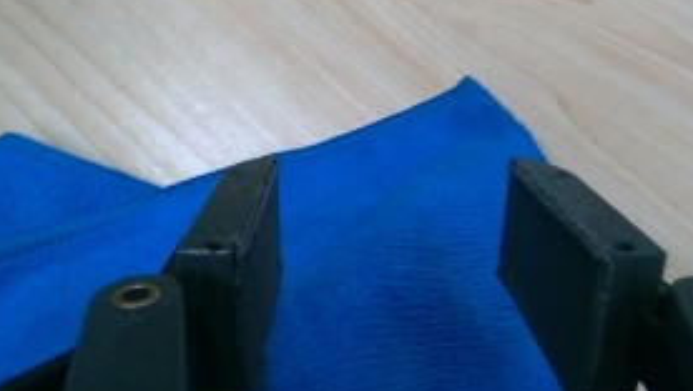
How much is the distance from pixel (69, 63) to the cloth at (367, 291)?
Answer: 5.7 in
Does pixel (455, 297) appear deeper in the image than pixel (134, 53)?
Answer: no
